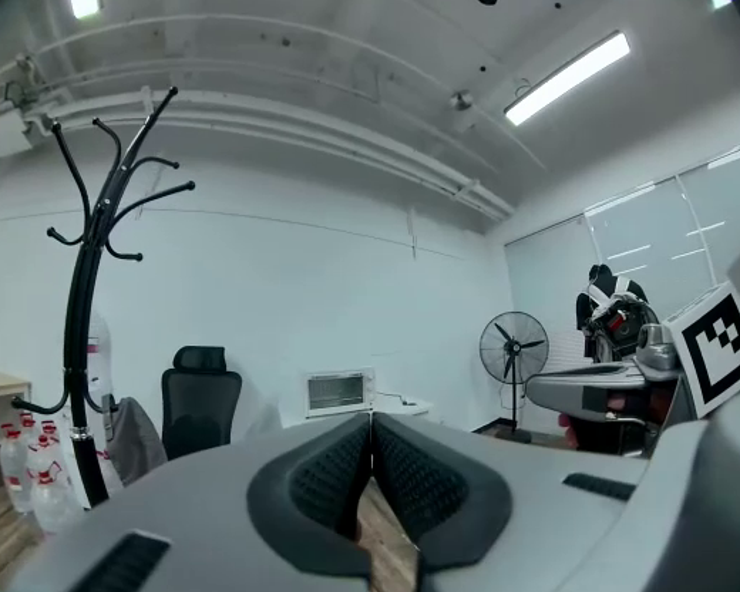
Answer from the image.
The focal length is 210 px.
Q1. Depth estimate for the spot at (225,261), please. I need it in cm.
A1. About 146.3 cm

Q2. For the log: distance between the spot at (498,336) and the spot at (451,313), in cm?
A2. About 62.6 cm

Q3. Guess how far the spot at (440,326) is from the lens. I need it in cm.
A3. About 220.6 cm

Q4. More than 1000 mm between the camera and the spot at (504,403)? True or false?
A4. True

